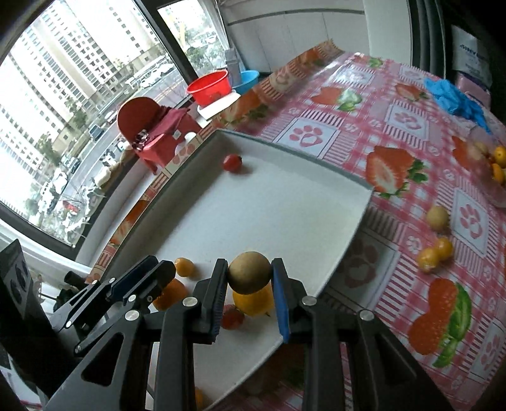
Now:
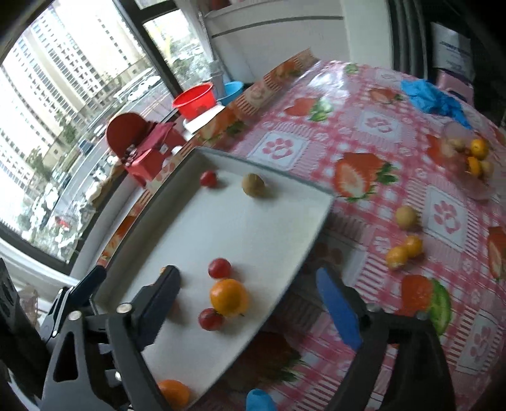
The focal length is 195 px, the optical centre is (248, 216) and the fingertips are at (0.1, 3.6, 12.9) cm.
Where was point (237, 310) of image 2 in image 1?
[263, 309]
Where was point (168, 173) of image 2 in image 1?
[186, 156]
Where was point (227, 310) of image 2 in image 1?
[252, 309]
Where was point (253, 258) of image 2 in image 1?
[283, 251]
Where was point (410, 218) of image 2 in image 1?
[442, 220]
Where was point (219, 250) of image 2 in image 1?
[243, 242]
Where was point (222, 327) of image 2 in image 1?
[241, 327]
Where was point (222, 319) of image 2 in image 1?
[243, 317]
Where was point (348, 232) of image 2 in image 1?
[382, 229]
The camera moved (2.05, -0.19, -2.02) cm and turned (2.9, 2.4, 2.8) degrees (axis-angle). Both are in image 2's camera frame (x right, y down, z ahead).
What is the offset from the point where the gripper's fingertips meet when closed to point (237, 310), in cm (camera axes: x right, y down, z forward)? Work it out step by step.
Match in image 1: (263, 309)
Lens distortion: too large to triangulate
Estimated depth ≈ 15.6 cm
Right of the camera ≈ -0.9 cm
Down from the camera ≈ 8.3 cm
From the fingertips = (right, down, depth) − fingertips = (-0.9, 8.3, 15.6) − (0.1, 3.6, 12.9) = (-1.0, 4.7, 2.7) cm
If I closed now, would that point be between the fingertips? no
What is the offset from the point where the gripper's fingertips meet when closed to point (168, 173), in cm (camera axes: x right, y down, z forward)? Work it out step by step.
Match in image 1: (186, 156)
Lens distortion: small
With the camera's turn undone = (186, 156) rotated by (-2.9, -2.4, -2.8) degrees = (175, 169)
Parallax in x = 175 − 168 = 7 px, too small to triangulate
Estimated depth ≈ 26.9 cm
Right of the camera ≈ -11.9 cm
Down from the camera ≈ -6.4 cm
From the fingertips = (right, down, depth) − fingertips = (-11.9, -6.4, 26.9) − (0.1, 3.6, 12.9) = (-12.0, -10.0, 14.0) cm
If I closed now, would that point be between the fingertips? no
